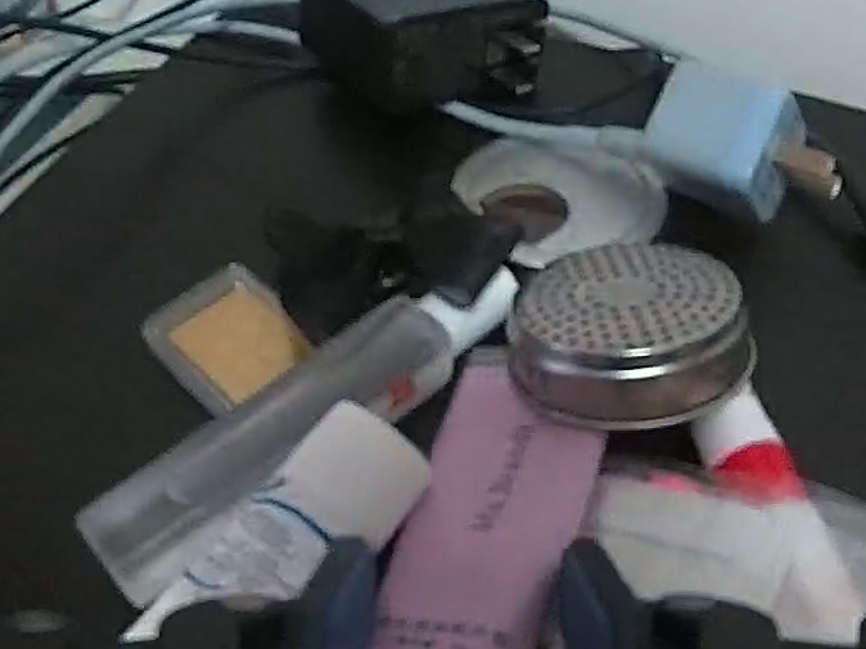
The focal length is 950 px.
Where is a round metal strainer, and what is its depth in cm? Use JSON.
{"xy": [626, 327], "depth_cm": 18.7}
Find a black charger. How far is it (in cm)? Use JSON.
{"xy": [420, 25], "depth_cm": 25.9}
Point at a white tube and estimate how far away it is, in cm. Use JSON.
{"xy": [298, 512], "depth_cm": 15.2}
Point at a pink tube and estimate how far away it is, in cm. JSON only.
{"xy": [490, 526], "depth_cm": 15.9}
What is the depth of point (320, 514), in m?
0.152
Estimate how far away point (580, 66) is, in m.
0.302
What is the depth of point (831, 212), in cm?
25.3
